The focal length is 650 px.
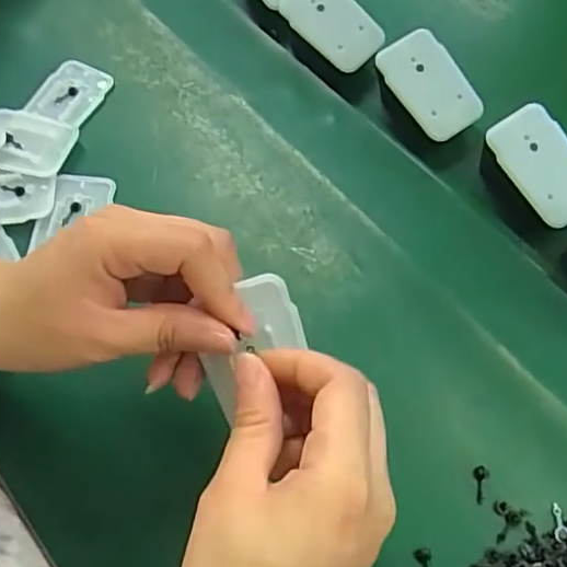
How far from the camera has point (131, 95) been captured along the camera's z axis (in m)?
0.43

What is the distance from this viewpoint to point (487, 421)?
34.4 centimetres

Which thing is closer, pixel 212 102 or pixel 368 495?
pixel 368 495

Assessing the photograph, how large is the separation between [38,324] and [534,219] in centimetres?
27.1

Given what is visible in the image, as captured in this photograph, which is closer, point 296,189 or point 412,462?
point 412,462

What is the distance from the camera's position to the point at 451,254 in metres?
0.39

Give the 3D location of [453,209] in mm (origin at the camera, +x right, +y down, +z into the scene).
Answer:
(104, -45, 390)

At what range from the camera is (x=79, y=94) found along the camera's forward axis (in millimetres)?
431

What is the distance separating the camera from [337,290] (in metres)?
0.37

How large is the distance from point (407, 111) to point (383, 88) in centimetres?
2.1

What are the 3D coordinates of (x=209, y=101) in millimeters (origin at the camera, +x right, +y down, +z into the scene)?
(-49, -121, 421)

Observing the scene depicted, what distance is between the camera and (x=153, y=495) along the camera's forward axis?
1.176 feet

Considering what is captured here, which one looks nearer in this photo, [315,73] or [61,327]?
[61,327]

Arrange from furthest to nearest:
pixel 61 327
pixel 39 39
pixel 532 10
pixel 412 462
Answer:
pixel 532 10
pixel 39 39
pixel 412 462
pixel 61 327

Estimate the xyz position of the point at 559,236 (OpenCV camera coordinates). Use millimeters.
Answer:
(157, -27, 363)

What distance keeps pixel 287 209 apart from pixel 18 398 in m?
0.18

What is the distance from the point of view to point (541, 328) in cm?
36.9

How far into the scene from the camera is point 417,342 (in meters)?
0.36

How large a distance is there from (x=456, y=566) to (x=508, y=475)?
1.99 inches

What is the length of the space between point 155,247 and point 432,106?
213 millimetres

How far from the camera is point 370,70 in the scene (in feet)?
1.36

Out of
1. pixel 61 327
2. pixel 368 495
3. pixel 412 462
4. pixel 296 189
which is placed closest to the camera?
pixel 368 495

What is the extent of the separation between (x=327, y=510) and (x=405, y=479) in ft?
0.46
